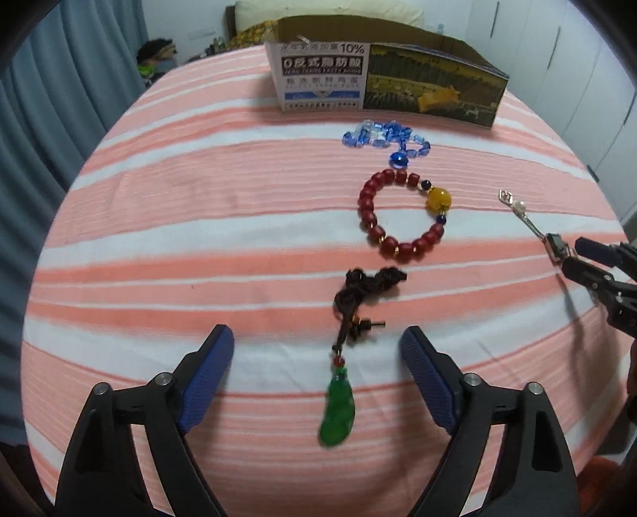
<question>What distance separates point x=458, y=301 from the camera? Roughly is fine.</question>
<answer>124 mm</answer>
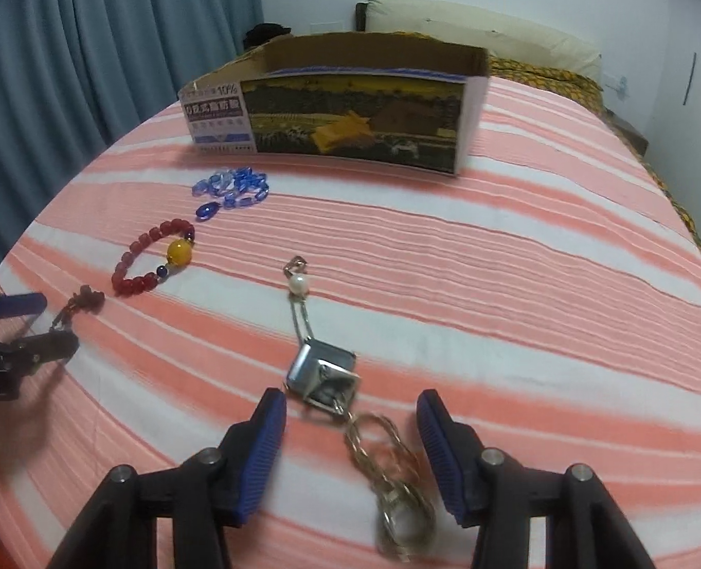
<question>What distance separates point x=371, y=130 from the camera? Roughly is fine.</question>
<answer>230 mm</answer>
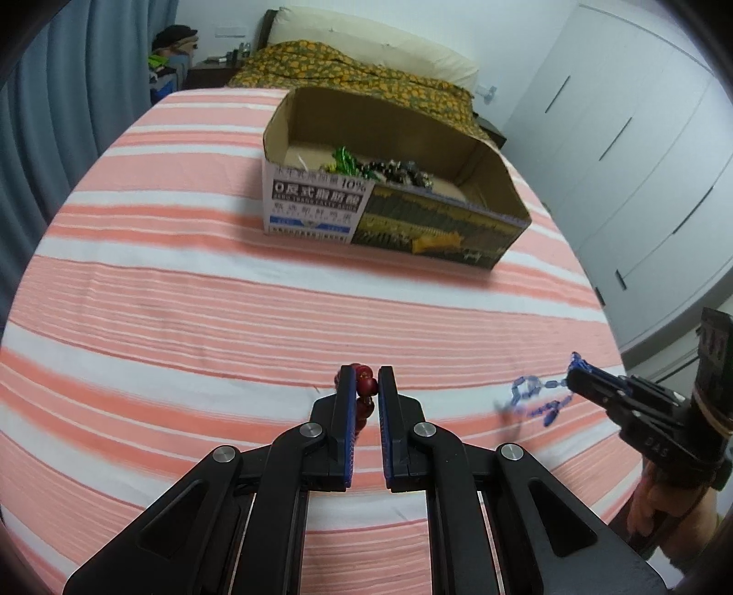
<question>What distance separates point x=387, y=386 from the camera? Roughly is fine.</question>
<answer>108 mm</answer>
